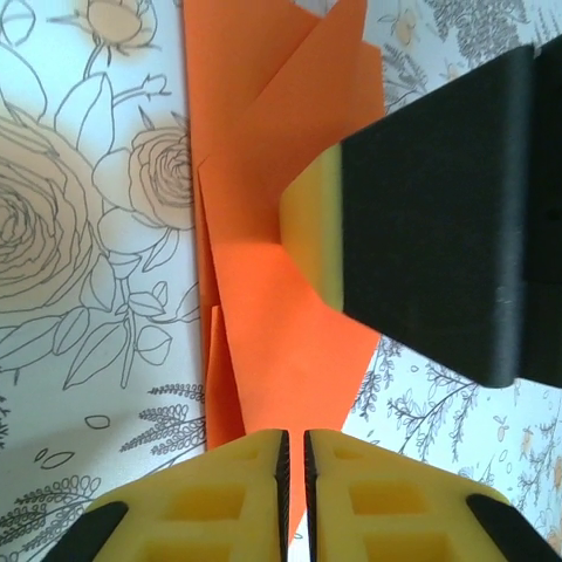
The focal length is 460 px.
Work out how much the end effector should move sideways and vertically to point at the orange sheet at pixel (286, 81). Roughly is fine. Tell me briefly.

About 0 centimeters left and 7 centimeters up.

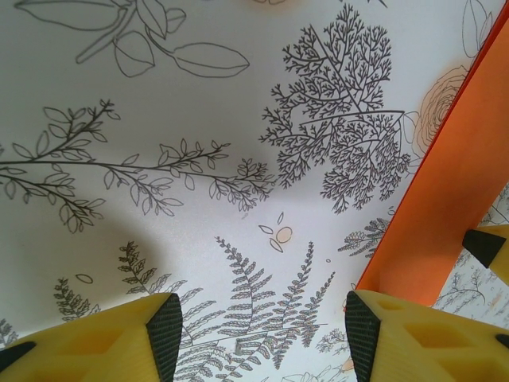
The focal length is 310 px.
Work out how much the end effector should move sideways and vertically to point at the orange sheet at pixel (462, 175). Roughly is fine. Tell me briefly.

About 11 centimeters right and 1 centimeter up.

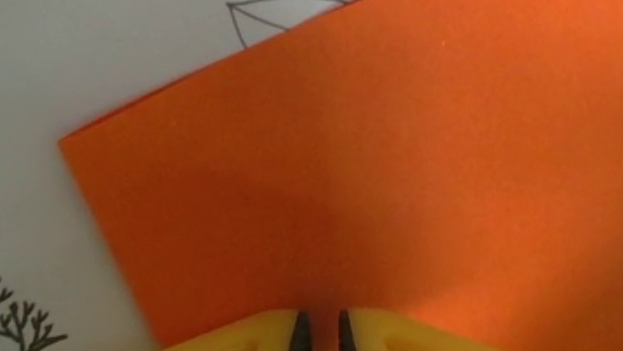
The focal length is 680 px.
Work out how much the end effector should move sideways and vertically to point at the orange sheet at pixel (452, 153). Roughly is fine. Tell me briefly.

About 2 centimeters right and 2 centimeters up.

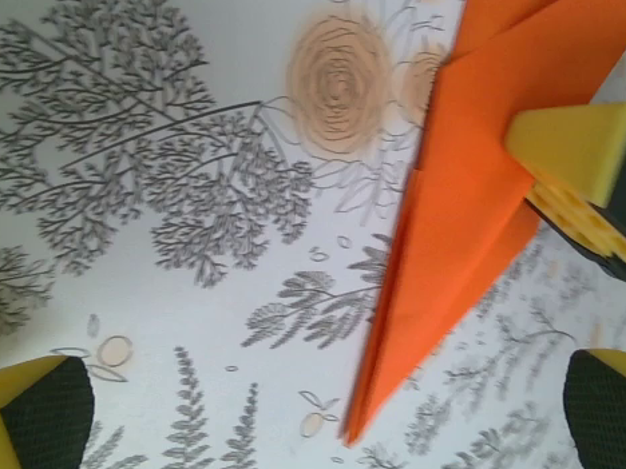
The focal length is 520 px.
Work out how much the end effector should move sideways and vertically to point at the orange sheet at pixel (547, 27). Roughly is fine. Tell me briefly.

About 8 centimeters right and 4 centimeters up.

